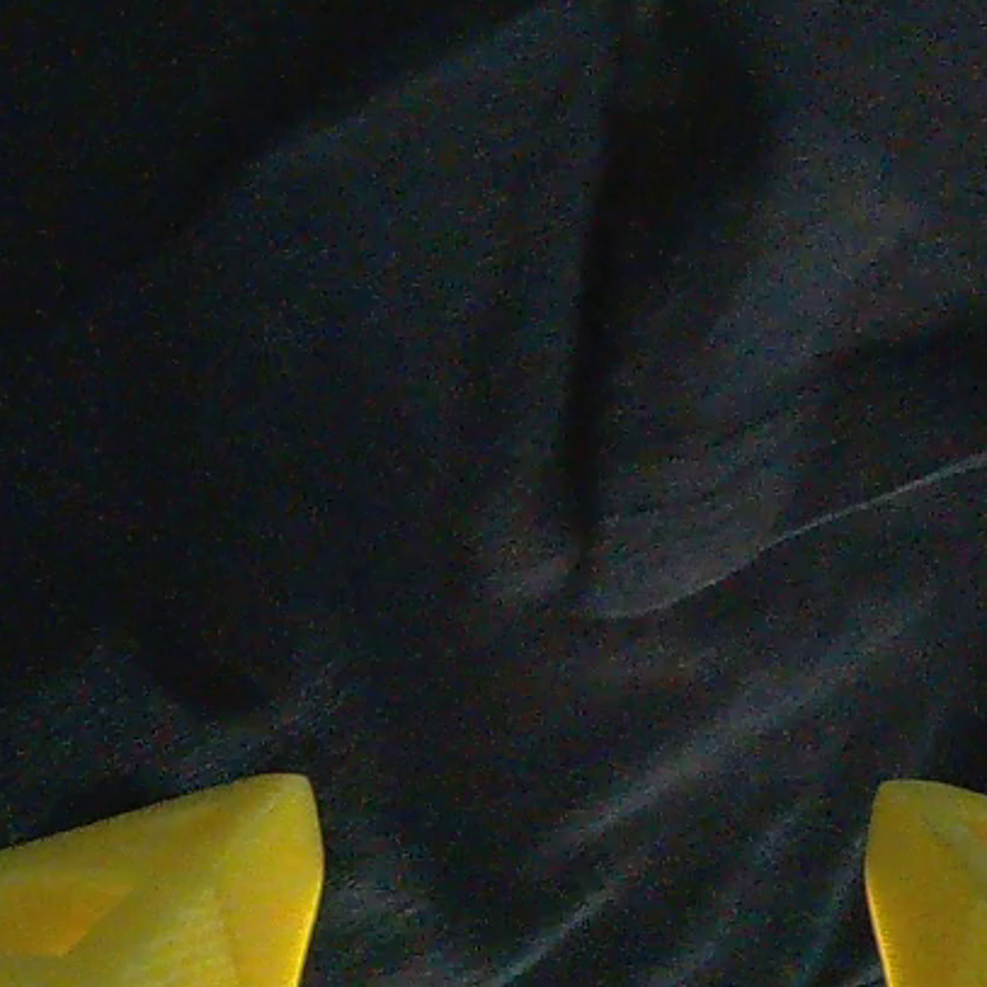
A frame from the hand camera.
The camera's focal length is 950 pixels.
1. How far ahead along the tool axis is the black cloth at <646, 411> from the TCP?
around 4.6 centimeters
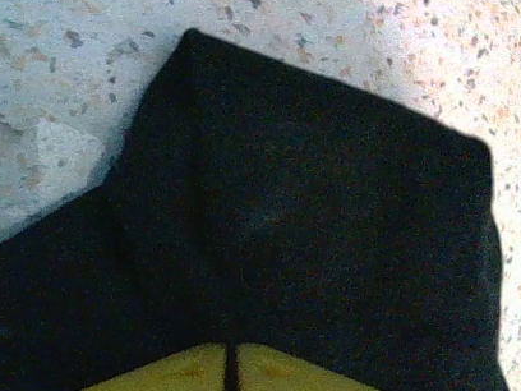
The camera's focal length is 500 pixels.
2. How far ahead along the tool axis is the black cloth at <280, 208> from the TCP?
around 2.5 centimeters
